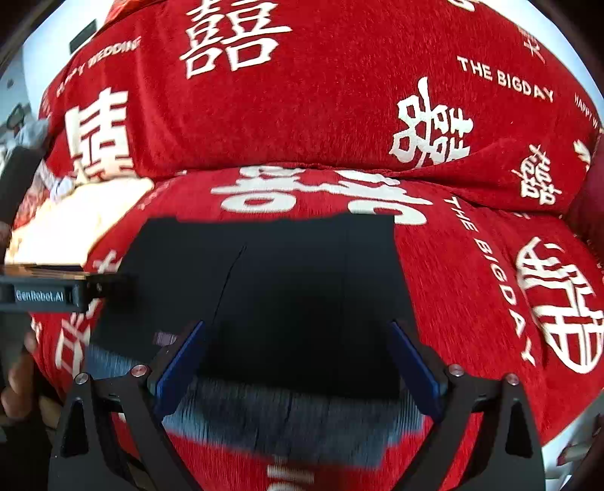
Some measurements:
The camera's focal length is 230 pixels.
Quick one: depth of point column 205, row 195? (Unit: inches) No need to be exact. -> About 16 in
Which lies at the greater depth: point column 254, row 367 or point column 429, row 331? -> Point column 429, row 331
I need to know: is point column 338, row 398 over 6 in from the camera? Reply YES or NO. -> NO
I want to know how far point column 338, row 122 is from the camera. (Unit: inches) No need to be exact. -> About 14 in
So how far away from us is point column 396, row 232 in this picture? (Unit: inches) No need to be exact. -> About 12 in
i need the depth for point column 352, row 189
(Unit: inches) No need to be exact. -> About 15 in
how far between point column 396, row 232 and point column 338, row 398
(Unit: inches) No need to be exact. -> About 10 in
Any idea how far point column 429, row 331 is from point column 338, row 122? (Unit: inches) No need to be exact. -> About 14 in
